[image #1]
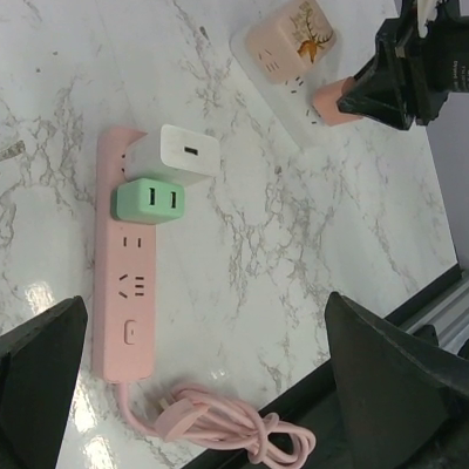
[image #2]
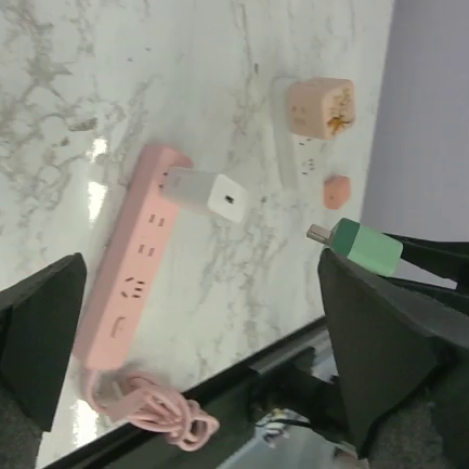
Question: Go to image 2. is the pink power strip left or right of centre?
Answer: left

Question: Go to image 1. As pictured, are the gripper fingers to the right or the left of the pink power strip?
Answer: right

